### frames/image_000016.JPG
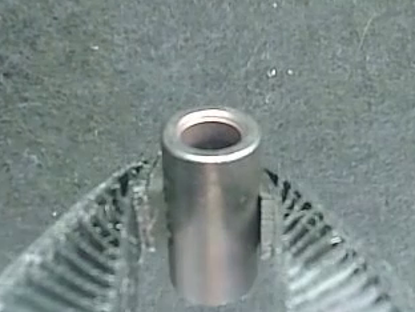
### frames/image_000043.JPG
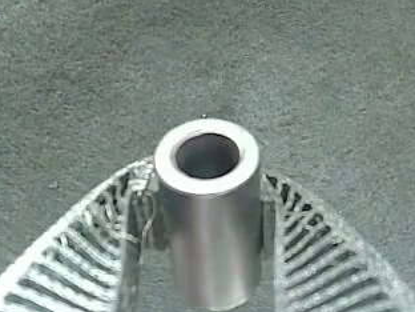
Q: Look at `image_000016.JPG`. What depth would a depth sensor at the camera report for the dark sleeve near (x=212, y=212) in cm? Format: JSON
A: {"answer_cm": 11.3}
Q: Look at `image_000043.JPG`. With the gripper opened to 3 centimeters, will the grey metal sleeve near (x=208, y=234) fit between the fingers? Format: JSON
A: {"answer": true}
